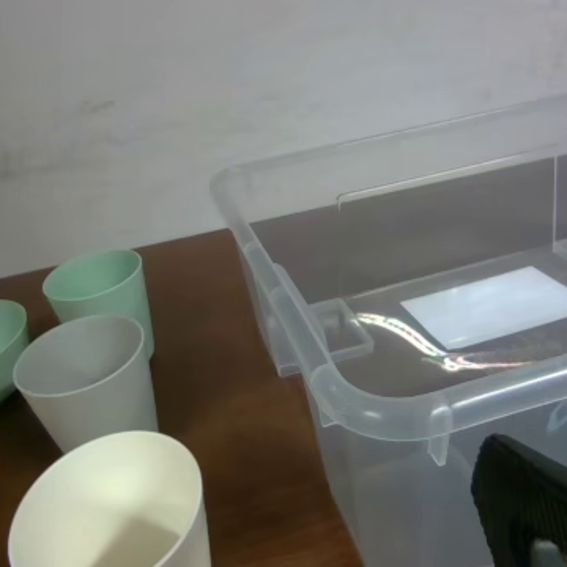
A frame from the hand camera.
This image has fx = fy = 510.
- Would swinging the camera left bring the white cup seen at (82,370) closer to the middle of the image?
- Yes
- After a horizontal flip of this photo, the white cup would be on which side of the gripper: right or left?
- Right
